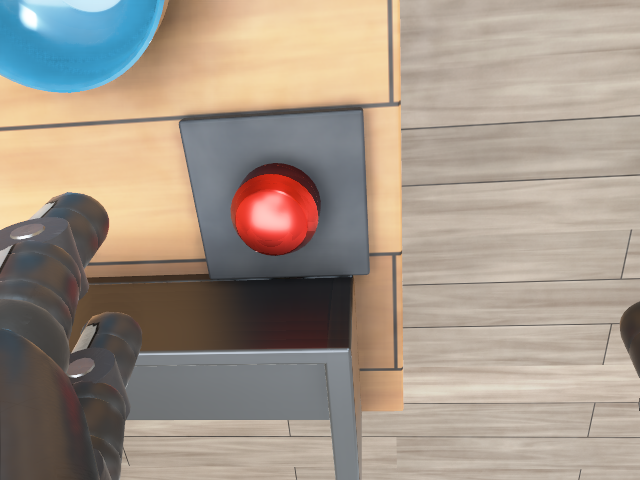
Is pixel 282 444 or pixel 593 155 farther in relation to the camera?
pixel 282 444

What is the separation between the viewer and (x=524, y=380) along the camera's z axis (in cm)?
137.7

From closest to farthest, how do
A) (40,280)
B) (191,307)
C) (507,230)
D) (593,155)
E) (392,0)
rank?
(40,280) → (392,0) → (191,307) → (593,155) → (507,230)

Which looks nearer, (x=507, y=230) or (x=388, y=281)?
(x=388, y=281)

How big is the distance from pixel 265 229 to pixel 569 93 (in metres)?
0.986

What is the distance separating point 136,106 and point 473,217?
1003 mm

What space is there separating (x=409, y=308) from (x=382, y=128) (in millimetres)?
1067

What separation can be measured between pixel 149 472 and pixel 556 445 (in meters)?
1.251

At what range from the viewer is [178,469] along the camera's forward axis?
1.640 m

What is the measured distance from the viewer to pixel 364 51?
0.262 meters

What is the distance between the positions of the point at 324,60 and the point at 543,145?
37.73 inches

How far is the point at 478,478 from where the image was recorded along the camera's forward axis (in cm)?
155.7

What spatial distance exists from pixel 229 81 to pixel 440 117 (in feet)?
2.887

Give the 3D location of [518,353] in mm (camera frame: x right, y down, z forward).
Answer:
(517, 296, 1339)

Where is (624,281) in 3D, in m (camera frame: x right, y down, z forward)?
(0.724, 0.099, 1.222)

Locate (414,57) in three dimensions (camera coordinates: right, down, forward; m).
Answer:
(0.190, -0.366, 1.033)

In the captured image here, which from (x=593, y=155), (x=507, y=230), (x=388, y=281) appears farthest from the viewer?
(x=507, y=230)

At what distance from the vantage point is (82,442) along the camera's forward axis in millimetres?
61

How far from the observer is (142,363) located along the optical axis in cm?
26.4

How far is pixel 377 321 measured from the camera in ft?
1.102

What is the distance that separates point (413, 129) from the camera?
1098 mm

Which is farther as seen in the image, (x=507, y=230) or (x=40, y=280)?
(x=507, y=230)

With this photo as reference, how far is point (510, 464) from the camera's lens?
1.521m
